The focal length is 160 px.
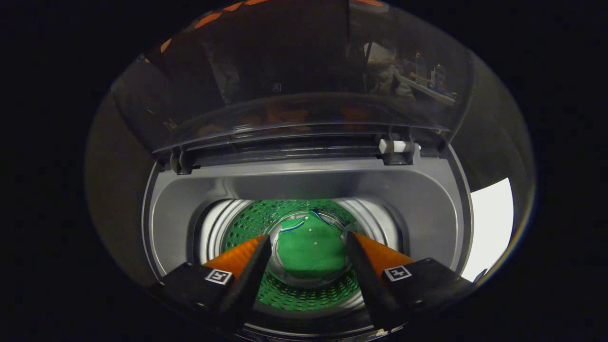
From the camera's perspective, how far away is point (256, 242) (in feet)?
0.440

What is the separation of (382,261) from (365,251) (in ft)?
0.069

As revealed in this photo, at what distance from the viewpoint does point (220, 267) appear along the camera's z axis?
7.9 cm

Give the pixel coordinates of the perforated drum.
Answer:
[247,220]

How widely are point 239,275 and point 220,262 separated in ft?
0.081

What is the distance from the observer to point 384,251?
104 millimetres

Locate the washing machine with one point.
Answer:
[427, 204]

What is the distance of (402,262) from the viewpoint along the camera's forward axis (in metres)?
0.079

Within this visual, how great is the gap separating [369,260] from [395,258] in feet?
0.069

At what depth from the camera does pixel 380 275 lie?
0.070 m

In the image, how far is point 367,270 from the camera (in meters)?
0.082

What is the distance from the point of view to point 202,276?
5.6 centimetres

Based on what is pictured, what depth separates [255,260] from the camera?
0.101 metres

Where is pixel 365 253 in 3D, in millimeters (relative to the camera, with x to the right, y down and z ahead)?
(46, 70, 106)

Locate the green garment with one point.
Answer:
[308,254]

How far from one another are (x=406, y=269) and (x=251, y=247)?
0.126m

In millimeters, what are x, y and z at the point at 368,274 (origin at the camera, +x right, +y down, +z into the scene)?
(39, 73, 77)
